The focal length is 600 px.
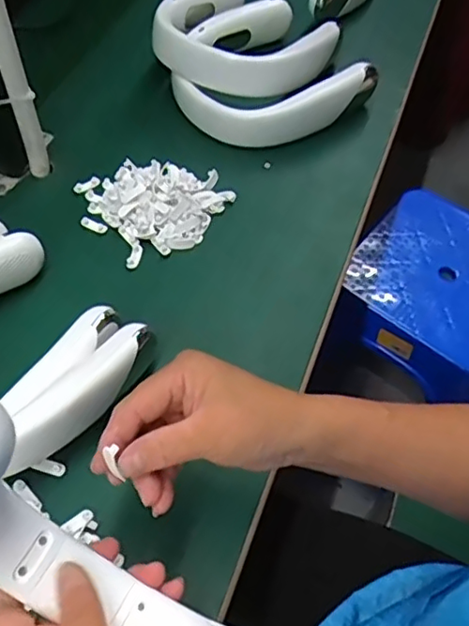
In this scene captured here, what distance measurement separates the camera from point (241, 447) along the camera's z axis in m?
0.342

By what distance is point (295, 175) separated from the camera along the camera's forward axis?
62.5cm

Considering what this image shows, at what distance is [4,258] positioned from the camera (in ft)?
1.659

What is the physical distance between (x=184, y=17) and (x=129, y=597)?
24.72 inches

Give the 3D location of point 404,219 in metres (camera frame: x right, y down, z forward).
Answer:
(0.295, -0.163, 1.054)

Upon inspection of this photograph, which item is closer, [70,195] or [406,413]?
[406,413]

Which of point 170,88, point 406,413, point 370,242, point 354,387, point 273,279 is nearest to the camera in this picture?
point 406,413

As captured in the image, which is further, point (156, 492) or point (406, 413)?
point (406, 413)

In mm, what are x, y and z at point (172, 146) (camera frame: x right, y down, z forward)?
(-72, -190, 686)

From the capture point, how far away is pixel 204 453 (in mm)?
339

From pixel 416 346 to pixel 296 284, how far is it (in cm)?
42.4

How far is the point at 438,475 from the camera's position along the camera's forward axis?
39.2 cm

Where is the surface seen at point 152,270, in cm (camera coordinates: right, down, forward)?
(-7.9, -4.1, 57.5)

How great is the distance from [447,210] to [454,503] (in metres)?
0.748

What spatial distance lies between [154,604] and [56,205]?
1.354 feet

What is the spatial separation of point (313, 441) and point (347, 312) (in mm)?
623

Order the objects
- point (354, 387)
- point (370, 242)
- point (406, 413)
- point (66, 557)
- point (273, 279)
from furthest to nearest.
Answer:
point (370, 242) > point (354, 387) > point (273, 279) > point (406, 413) > point (66, 557)

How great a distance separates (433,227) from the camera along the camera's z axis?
1.043 meters

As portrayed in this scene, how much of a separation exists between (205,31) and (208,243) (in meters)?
0.275

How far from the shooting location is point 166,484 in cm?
36.1

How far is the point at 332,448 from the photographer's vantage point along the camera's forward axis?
0.371 metres

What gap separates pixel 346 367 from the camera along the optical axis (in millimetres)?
971

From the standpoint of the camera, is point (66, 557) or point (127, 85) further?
point (127, 85)
